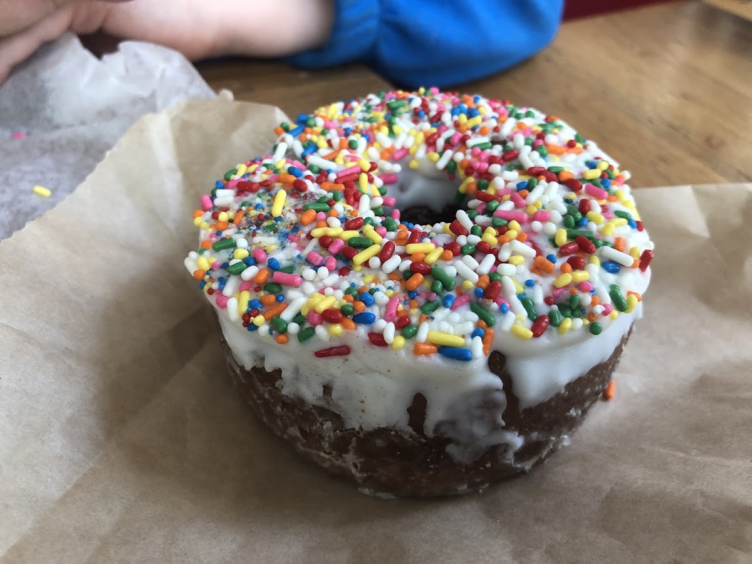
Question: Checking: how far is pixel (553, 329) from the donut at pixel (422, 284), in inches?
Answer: 1.0 inches

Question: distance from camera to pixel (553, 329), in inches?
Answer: 6.9 inches

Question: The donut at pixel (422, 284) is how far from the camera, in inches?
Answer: 7.1 inches

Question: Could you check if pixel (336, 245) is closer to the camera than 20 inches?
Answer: Yes

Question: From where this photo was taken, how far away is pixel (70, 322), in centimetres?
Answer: 21.1 centimetres

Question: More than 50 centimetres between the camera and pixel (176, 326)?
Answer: No

